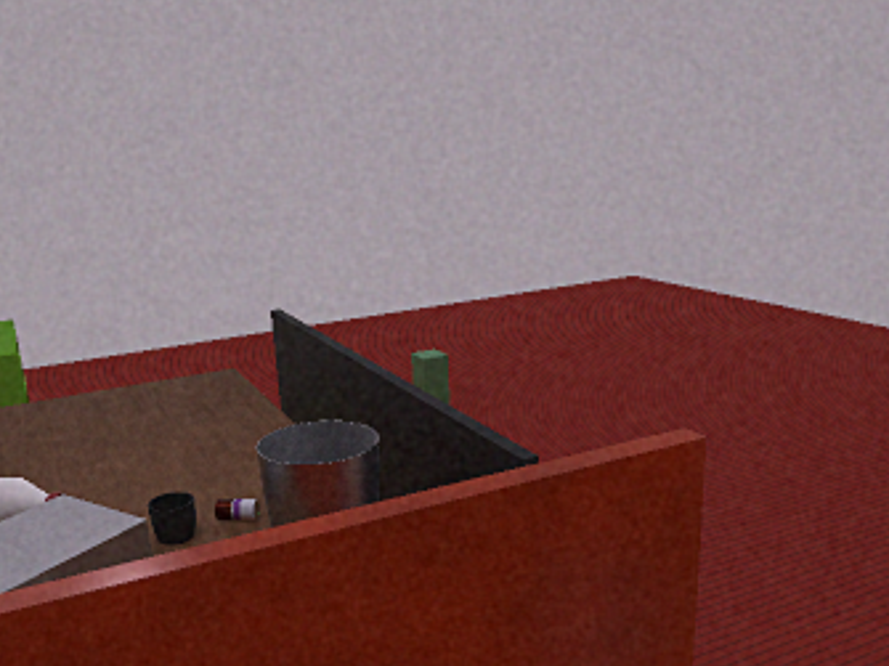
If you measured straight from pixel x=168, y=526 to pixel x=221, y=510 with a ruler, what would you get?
3.0 inches
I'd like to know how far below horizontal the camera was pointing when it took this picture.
14°
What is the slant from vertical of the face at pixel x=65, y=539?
90°
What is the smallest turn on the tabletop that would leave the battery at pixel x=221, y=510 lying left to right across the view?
4°
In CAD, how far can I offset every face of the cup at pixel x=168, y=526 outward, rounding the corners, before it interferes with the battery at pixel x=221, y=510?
1.0 inches
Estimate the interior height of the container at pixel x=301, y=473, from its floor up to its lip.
4.5 inches
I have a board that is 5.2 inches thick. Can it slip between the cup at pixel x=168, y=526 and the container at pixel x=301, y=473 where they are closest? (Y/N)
N
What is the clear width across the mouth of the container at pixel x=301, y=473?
5.4 inches
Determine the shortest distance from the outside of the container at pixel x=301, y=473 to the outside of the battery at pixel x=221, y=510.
1.5 inches
